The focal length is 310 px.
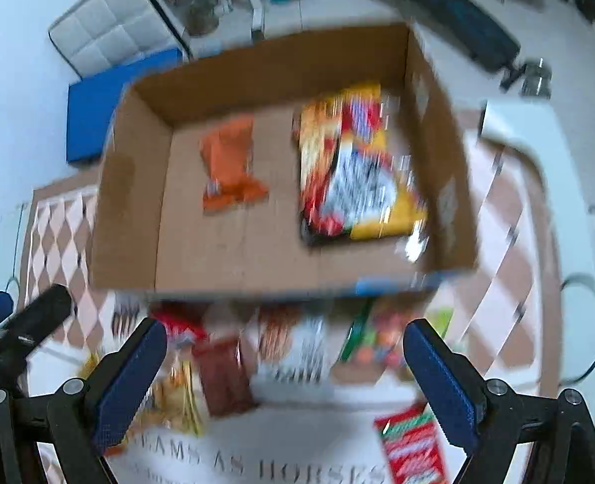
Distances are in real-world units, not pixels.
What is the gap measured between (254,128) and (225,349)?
258 millimetres

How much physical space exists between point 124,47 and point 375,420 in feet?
3.702

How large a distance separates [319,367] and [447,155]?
0.227m

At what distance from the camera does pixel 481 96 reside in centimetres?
103.7

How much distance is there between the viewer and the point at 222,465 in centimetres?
27.8

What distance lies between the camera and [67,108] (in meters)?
0.743

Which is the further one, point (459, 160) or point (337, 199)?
point (337, 199)

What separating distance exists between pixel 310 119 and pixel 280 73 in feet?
0.262

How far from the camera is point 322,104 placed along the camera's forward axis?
302 millimetres

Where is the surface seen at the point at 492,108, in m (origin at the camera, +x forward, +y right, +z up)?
(0.283, 0.230, 0.153)

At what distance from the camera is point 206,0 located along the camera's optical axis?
136.0 cm

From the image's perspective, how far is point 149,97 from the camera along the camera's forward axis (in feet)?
1.083

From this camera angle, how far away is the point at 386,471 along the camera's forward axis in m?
0.242

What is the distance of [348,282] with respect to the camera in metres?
0.292

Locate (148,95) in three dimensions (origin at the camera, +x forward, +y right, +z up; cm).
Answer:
(32.6, -18.8, 18.5)

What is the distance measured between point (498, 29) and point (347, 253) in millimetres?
1498

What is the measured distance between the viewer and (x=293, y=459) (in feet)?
0.870

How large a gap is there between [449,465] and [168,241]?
0.409m

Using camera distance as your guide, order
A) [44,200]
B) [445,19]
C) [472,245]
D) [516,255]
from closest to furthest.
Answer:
1. [472,245]
2. [516,255]
3. [44,200]
4. [445,19]

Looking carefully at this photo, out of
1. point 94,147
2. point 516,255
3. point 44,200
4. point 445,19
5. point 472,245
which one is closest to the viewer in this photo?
point 472,245

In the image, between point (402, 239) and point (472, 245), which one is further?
point (402, 239)

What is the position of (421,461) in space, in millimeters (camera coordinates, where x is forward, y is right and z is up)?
(235, 128, -222)

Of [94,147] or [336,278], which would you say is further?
[94,147]
